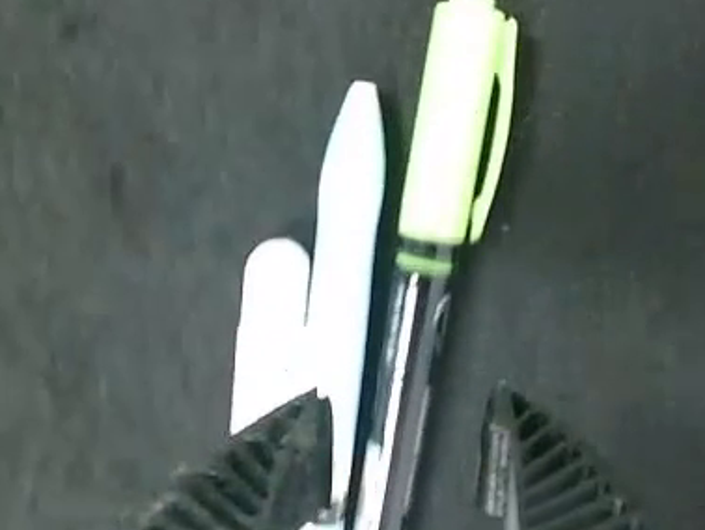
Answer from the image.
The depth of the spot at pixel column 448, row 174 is 14.5 centimeters.
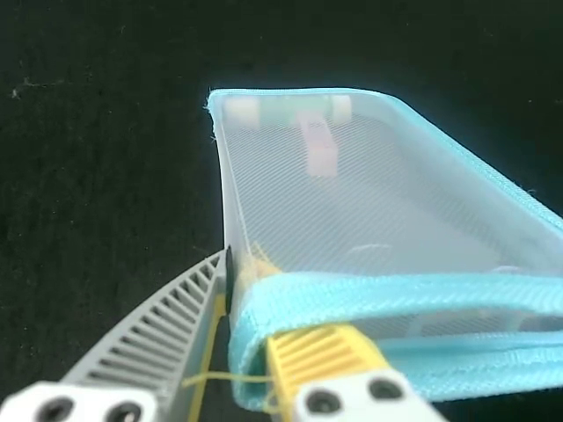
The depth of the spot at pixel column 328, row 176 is 23.5 centimeters.
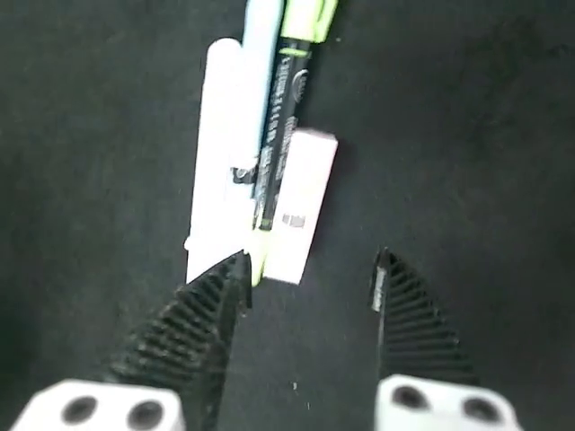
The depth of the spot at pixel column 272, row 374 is 20.5 centimeters.
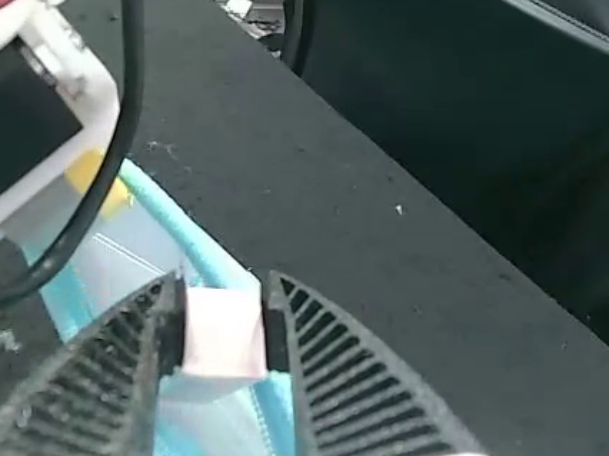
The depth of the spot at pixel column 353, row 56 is 66.4 centimeters.
